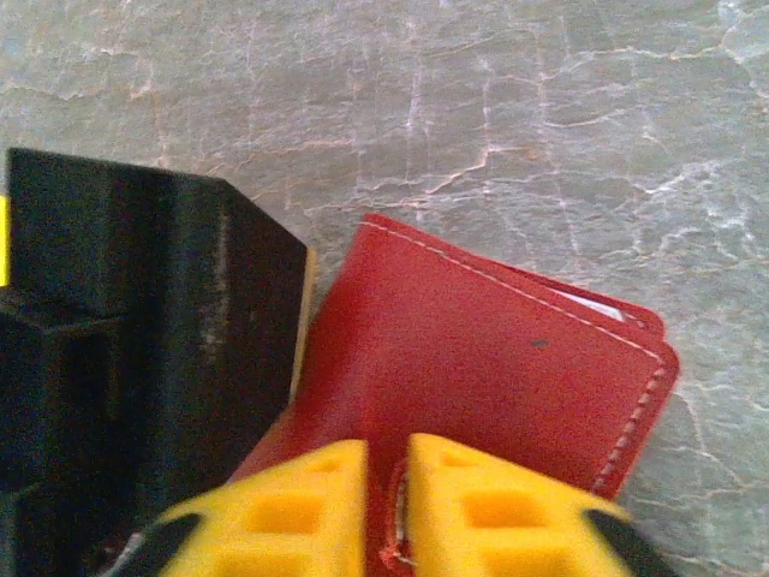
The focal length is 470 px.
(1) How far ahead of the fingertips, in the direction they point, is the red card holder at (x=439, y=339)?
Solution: 0.8 inches
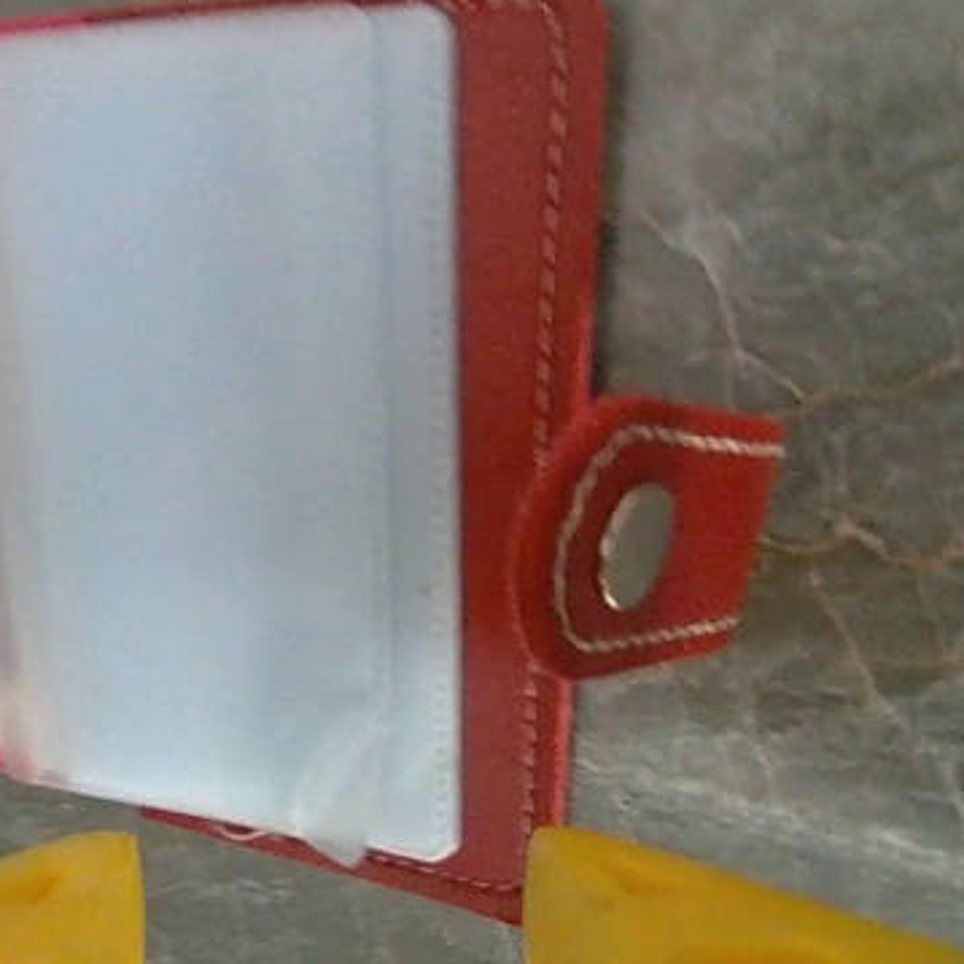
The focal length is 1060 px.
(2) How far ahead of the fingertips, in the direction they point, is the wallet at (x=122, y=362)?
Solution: 2.0 inches
